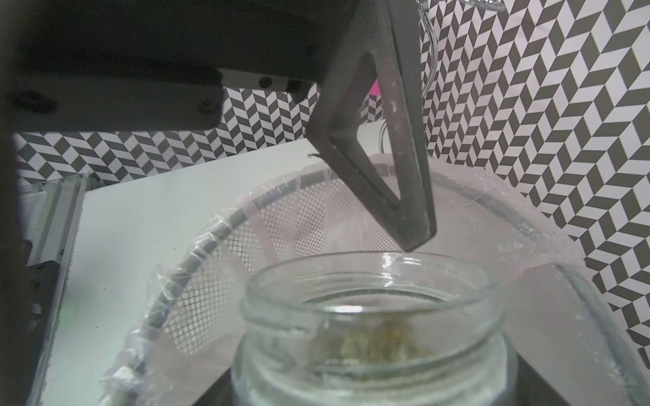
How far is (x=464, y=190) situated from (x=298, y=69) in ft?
0.41

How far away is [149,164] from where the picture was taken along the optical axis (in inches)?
24.61

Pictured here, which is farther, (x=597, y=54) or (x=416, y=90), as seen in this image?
(x=597, y=54)

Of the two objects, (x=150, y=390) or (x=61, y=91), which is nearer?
(x=61, y=91)

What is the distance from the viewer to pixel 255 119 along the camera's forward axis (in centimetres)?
63.8

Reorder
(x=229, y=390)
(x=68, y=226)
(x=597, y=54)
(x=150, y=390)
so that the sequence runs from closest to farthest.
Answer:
(x=229, y=390), (x=150, y=390), (x=597, y=54), (x=68, y=226)

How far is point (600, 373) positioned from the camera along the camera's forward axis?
10.4 cm

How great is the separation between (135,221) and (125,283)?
12.7 centimetres

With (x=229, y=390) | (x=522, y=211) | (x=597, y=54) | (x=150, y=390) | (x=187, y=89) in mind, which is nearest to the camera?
(x=229, y=390)

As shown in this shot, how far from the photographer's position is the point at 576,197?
0.33 meters

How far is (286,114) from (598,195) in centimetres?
60.0

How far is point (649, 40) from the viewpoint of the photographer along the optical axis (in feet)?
0.77

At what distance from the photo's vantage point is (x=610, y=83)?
271mm

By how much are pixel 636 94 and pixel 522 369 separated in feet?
1.25

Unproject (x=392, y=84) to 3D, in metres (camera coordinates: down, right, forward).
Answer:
(-0.035, 0.022, 0.081)

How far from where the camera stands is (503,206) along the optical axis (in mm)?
150

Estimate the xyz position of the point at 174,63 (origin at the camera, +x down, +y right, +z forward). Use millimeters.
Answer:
(-40, -46, 89)

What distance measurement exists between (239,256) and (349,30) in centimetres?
12.9

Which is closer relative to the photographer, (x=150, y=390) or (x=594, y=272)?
(x=150, y=390)

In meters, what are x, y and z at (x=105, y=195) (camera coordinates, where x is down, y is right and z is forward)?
(-0.013, -0.434, 0.586)

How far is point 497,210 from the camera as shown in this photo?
0.501ft

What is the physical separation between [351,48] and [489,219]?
0.13m

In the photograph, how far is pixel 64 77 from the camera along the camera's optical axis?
76 mm
